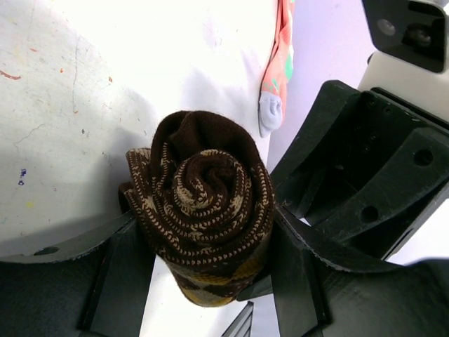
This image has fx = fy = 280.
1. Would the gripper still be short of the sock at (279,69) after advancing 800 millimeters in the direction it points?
No
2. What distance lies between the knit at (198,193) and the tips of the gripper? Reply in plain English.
Straight-line range from the fingertips to the knit at (198,193): 54 millimeters.
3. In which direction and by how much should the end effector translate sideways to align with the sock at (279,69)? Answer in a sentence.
Lining my fingers up with the sock at (279,69) takes a sideways move of 99 millimeters to the right.
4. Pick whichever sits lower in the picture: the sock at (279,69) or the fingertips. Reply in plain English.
The fingertips are lower in the picture.
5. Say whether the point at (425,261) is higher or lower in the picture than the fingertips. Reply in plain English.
The point at (425,261) is lower in the picture.
